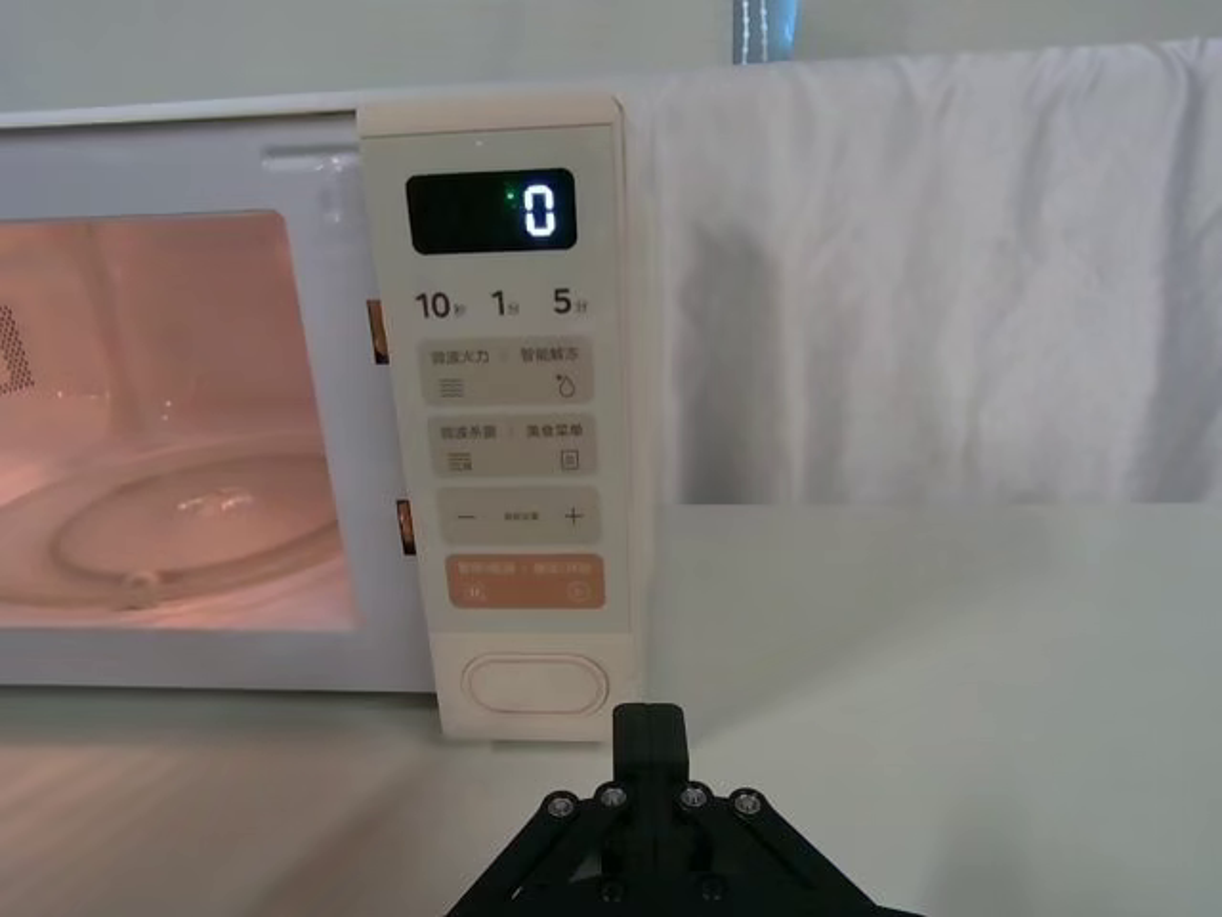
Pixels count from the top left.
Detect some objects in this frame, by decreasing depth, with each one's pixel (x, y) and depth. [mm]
1. white microwave oven: [296, 394], 597 mm
2. white curtain: [988, 279], 559 mm
3. glass turntable plate: [147, 528], 432 mm

